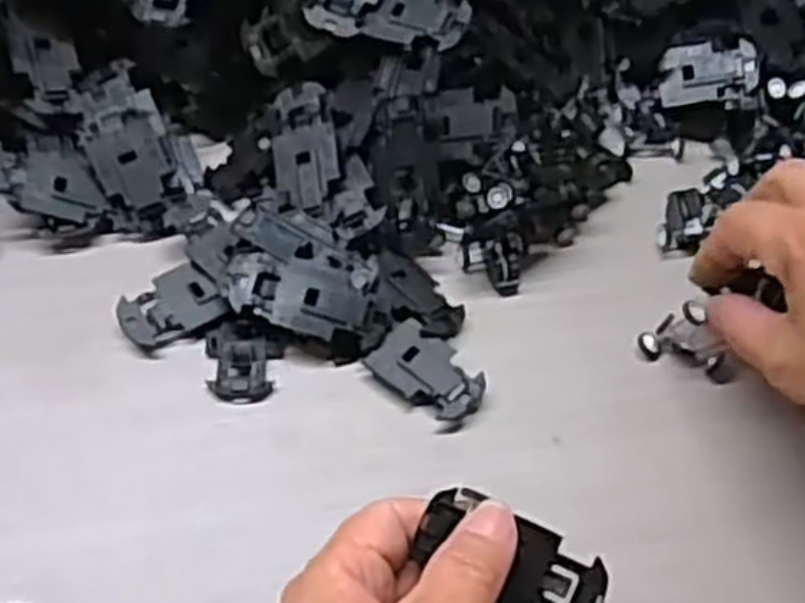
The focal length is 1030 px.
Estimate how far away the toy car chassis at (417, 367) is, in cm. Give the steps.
Edges: (380, 341), (478, 410)
Physical span ≈ 4.9 cm
Span in pixels = √((478 − 380)² + (410 − 341)²) = 120 px
Distance = focal length × physical span ÷ span in pixels = 1030 × 4.9 ÷ 120 = 42.1 cm
